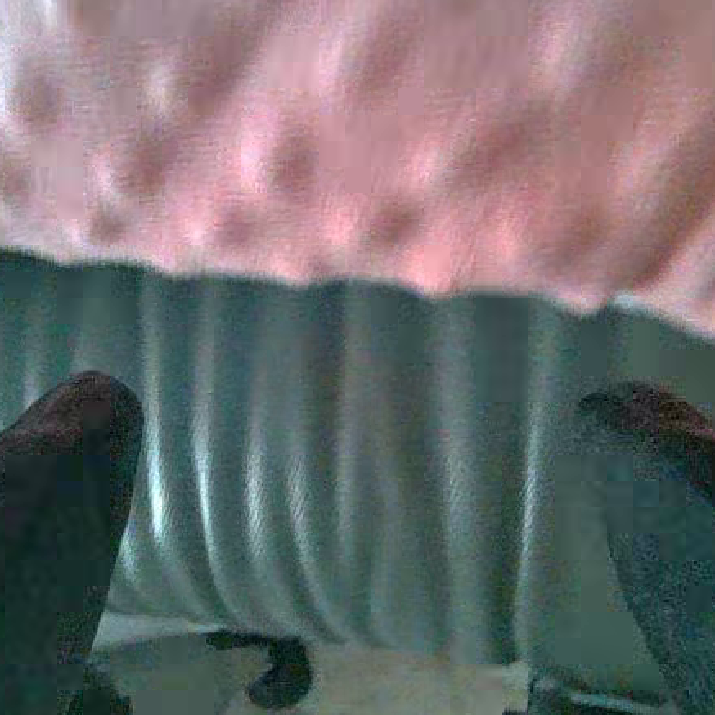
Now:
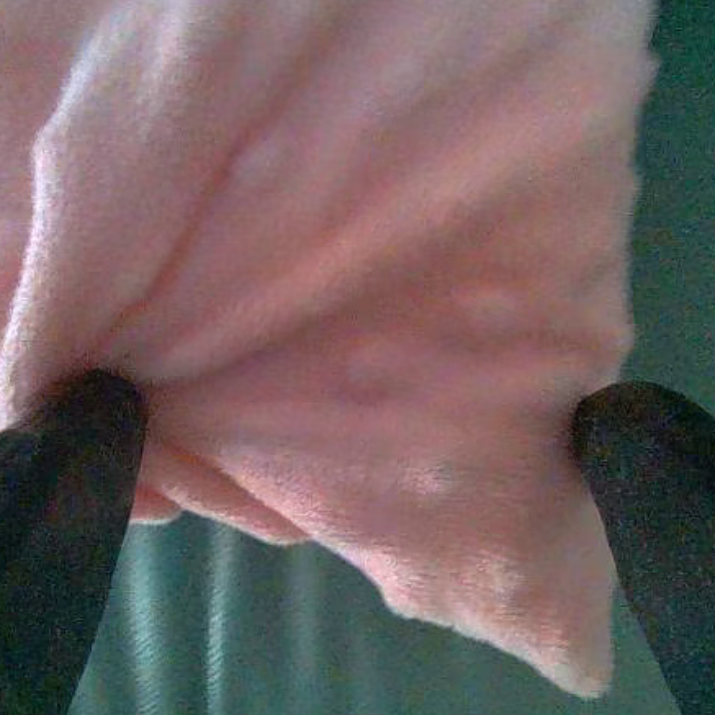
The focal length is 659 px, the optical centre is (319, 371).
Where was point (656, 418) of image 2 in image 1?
on the gripper
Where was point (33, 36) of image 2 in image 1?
out of view
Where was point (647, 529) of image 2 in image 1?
on the gripper
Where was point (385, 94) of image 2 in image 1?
out of view
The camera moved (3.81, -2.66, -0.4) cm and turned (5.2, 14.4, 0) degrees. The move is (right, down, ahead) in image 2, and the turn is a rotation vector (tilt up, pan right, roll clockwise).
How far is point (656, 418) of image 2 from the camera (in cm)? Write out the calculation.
Same point in image 1: it moves with the camera, so can't triangulate
Depth ≈ 8.2 cm
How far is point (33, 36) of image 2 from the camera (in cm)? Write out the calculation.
Same point in image 1: out of view, so can't triangulate
Depth ≈ 7.9 cm
